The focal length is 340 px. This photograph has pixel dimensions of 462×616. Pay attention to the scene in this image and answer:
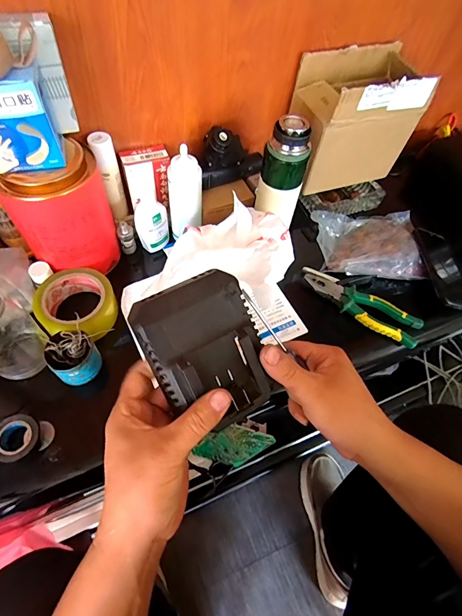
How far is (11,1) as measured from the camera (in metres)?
0.360

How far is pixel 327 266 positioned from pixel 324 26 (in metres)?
0.354

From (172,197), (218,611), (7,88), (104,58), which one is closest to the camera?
(7,88)

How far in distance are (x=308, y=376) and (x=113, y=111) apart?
45.4 cm

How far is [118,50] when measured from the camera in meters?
0.430

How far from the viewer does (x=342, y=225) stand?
59.7 centimetres

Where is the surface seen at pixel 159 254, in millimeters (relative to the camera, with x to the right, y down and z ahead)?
(-124, -92, 589)

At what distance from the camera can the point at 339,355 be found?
1.014 ft

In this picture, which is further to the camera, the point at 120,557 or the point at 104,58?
the point at 104,58

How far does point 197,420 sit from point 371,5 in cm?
63.9

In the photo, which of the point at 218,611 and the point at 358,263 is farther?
the point at 218,611

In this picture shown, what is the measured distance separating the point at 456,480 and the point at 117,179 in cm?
55.5

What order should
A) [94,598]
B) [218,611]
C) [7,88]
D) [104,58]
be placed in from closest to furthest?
[94,598], [7,88], [104,58], [218,611]

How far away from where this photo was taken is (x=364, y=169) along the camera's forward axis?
641 millimetres

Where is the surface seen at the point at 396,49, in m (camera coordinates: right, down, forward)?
(0.274, -0.430, 0.567)

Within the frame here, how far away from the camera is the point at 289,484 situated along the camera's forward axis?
0.767 m

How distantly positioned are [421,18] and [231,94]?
35.4 cm

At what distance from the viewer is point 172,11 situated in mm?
422

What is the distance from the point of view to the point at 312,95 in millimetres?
537

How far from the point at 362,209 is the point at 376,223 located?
0.242 feet

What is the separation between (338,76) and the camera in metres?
0.564

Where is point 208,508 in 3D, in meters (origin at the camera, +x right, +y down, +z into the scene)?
(-0.049, 0.438, 0.744)
